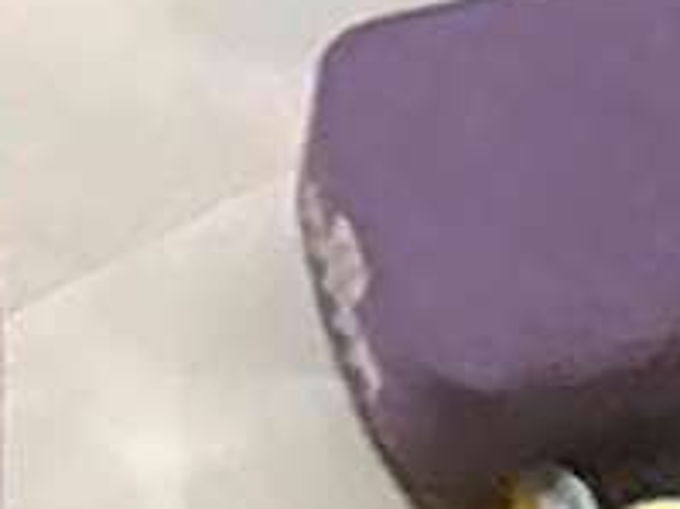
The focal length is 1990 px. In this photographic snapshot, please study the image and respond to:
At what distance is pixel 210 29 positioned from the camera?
1.56 metres

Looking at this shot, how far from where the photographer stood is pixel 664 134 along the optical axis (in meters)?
1.23

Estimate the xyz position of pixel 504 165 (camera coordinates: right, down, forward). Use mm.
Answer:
(100, -55, 1240)

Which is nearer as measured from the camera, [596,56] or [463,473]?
[596,56]

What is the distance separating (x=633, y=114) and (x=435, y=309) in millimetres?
168

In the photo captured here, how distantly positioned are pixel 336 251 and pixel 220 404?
0.20 m

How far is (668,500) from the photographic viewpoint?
1.29 meters

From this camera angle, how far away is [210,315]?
57.83 inches

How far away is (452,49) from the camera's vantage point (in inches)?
48.93

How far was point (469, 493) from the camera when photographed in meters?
1.39

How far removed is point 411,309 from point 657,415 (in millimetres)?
198

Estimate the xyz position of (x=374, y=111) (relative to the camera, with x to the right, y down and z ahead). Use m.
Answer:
(0.021, -0.090, 1.254)

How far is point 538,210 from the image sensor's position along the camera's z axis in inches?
48.58

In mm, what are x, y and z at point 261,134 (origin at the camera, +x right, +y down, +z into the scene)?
(-60, -92, 1533)

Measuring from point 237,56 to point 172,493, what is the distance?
348mm

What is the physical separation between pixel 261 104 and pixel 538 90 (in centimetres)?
35.3

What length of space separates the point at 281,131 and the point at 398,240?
0.30 metres

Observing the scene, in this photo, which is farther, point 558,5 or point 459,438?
point 459,438

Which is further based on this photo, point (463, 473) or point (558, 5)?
point (463, 473)

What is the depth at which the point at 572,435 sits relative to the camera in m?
1.36

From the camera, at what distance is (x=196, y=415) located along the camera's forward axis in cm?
145.7
